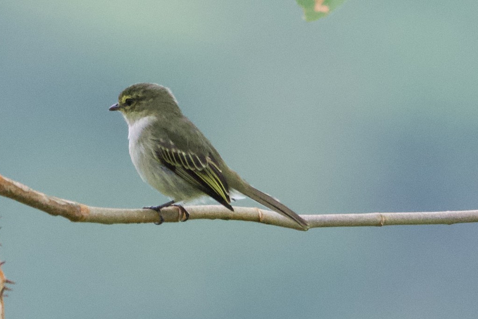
Input: Exceeds 0.02 m in width: the small green bird near 181,153? (Y/N)
Output: Y
